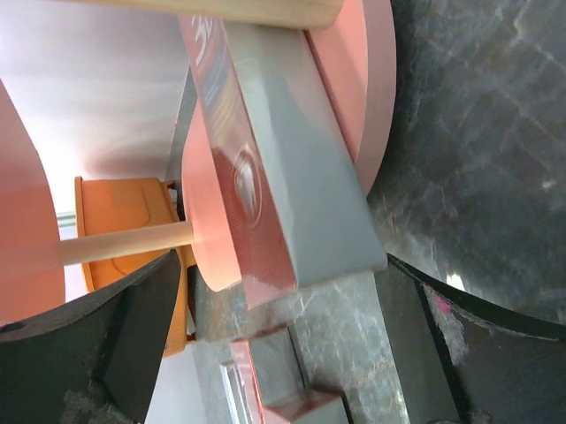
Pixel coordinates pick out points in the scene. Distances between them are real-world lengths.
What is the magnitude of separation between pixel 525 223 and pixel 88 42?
45.4cm

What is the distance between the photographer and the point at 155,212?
23.33 inches

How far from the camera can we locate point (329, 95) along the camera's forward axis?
0.489ft

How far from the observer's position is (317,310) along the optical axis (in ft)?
0.81

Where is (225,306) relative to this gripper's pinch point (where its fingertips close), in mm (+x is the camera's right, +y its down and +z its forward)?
(-73, 106, 320)

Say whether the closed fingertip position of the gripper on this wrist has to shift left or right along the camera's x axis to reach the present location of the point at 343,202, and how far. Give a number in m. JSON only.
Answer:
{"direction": "right", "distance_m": 0.025}

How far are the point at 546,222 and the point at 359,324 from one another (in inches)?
4.75

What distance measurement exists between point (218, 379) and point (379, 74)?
58.0cm

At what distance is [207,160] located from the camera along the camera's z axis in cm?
33.8

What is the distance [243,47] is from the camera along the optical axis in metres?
0.14

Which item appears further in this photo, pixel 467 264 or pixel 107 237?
pixel 107 237

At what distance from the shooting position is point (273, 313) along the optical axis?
1.047 ft

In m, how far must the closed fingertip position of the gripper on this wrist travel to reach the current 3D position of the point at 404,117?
0.08

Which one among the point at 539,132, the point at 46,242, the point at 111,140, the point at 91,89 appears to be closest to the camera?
the point at 539,132

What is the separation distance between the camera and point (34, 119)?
1.601ft

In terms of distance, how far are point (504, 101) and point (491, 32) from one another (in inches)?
0.93

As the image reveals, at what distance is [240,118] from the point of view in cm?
13.8

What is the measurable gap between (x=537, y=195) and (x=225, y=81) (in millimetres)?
124

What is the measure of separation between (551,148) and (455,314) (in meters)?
0.06

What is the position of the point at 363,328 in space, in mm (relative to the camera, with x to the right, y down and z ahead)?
(48, 67, 201)

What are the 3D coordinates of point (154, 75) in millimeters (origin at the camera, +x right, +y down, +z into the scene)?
(-173, -187, 466)

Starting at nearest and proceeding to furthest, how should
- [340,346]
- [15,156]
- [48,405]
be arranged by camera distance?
[48,405]
[340,346]
[15,156]

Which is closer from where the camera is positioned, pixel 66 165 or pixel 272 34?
pixel 272 34

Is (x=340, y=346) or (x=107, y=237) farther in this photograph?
(x=107, y=237)

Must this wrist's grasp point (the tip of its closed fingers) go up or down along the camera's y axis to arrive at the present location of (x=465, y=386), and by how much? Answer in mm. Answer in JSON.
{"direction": "down", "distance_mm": 19}

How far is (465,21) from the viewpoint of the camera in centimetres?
12.2

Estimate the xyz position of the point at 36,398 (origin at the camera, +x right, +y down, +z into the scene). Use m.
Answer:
(-0.045, 0.034, 0.063)
